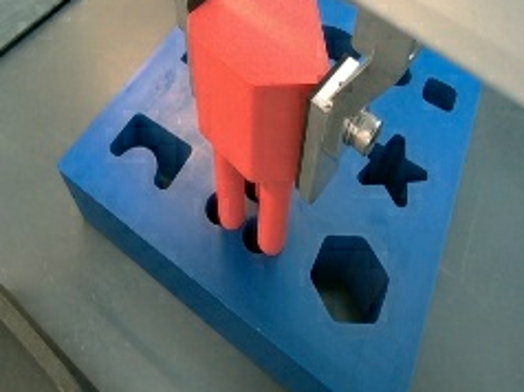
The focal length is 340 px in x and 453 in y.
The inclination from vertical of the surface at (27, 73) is 90 degrees.
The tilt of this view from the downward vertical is 34 degrees.
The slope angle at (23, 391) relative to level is 1 degree.
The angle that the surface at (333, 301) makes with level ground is 6 degrees.
